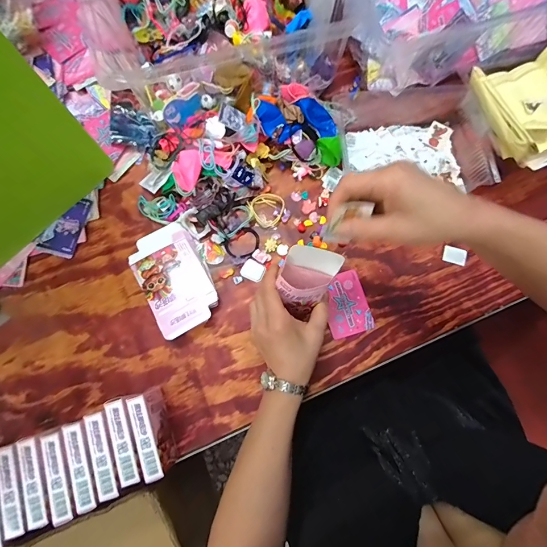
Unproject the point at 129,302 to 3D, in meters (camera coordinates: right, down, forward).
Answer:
(-0.205, 0.042, 0.476)

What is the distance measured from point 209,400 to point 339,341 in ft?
0.633

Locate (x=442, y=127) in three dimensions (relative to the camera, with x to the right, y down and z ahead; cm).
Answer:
(26.1, -22.5, 51.7)

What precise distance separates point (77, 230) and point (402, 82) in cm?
54.8

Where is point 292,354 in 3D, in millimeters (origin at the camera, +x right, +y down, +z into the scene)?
(21, 90, 370)

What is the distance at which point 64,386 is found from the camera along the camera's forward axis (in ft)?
1.488

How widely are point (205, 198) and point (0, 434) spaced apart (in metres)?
0.413

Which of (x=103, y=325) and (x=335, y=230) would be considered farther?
(x=103, y=325)

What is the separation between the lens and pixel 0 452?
373mm

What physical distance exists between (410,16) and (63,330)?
0.686 meters

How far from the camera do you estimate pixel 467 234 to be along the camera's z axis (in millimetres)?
283

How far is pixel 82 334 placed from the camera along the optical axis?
46.5cm

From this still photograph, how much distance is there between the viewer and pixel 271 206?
51.0 centimetres

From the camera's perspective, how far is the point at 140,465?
14.74 inches

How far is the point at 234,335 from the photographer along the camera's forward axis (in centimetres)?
46.8

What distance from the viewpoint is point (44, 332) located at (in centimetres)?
46.6

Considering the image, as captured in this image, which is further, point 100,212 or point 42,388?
point 100,212

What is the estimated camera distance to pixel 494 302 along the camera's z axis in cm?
46.8

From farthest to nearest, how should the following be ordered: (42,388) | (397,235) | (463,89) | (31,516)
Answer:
(463,89) > (42,388) > (31,516) > (397,235)

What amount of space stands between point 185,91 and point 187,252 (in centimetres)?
23.6

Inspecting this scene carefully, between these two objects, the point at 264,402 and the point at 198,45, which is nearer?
the point at 264,402

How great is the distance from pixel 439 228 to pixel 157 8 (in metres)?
0.547

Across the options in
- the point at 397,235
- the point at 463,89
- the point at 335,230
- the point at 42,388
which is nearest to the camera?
the point at 397,235
